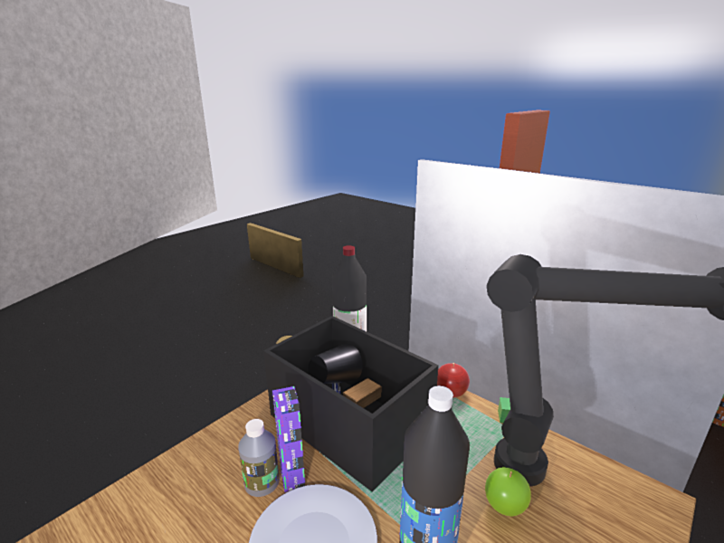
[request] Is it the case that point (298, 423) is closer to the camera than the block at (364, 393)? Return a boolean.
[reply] true
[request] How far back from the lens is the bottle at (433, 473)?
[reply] It's about 0.547 metres away.
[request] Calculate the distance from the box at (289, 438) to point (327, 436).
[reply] ~0.113 metres
